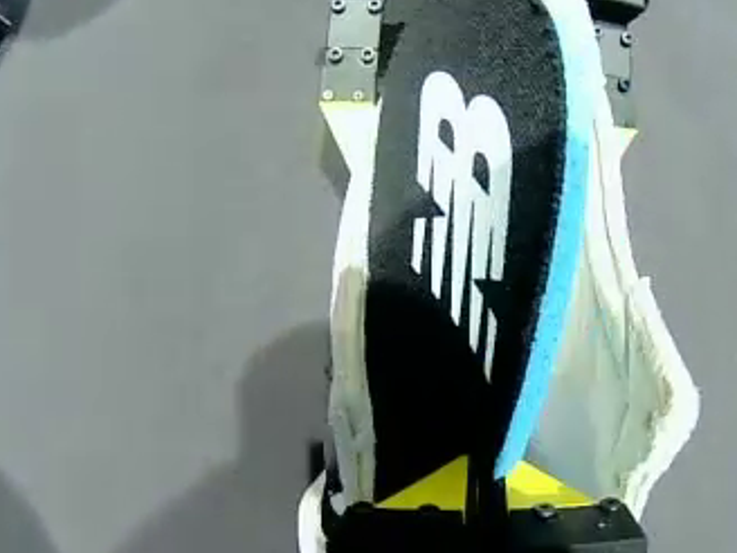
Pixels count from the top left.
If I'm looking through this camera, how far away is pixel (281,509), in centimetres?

18.5 centimetres

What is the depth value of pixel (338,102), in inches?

6.4 inches

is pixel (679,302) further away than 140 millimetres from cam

yes

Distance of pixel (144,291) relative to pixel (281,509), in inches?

4.5 inches

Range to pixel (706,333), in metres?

0.187 metres

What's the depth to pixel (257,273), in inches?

8.2 inches

